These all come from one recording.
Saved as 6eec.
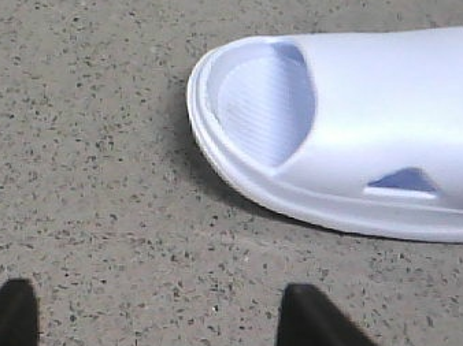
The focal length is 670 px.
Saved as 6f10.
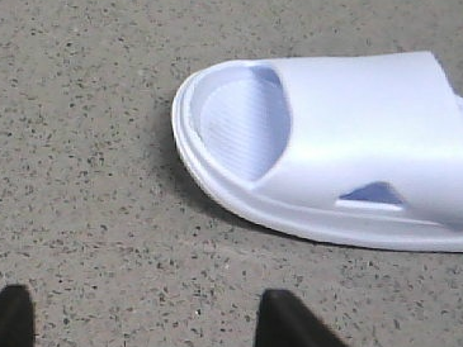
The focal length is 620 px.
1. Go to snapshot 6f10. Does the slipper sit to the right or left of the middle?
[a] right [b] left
[a]
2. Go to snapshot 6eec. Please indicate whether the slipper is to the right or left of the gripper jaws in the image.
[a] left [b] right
[b]
